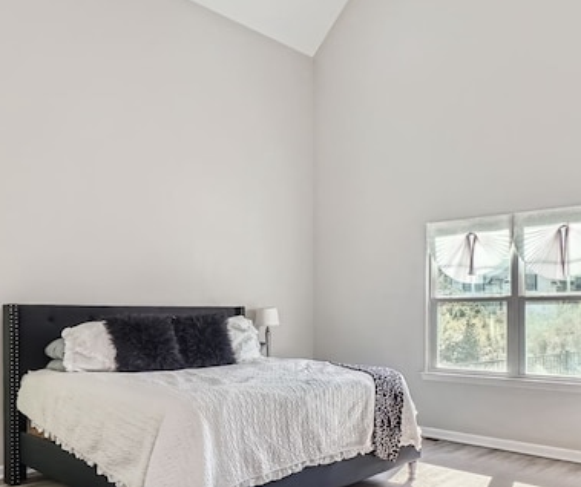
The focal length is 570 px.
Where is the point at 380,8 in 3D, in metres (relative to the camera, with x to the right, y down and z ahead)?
(0.85, -2.23, 5.85)

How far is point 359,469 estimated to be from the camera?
3330 mm

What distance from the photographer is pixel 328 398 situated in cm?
312

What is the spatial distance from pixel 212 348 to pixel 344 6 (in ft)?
12.7

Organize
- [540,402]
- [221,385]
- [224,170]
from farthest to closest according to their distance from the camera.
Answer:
[224,170]
[540,402]
[221,385]

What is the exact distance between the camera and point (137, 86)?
4707 mm

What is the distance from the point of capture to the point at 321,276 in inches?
241

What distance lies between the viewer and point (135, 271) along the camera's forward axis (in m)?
4.53

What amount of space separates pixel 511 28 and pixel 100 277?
3885 millimetres

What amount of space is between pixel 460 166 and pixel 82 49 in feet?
10.7

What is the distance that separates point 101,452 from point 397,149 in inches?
157

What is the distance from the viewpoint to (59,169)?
4126mm

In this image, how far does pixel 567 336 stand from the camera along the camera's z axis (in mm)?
4564

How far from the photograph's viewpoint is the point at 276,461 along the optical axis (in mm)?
2744

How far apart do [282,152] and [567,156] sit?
2.61 metres

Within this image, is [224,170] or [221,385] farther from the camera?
[224,170]

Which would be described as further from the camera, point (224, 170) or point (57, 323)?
point (224, 170)

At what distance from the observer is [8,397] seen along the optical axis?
3.56m

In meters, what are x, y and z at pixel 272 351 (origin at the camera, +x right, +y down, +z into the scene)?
(-0.19, 1.10, 5.68)

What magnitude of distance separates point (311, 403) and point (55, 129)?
8.96ft

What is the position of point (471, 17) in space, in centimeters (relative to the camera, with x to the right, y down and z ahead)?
(153, -191, 526)

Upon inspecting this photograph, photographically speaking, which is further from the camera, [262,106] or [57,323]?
[262,106]

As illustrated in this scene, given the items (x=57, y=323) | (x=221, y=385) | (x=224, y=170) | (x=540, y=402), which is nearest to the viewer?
(x=221, y=385)
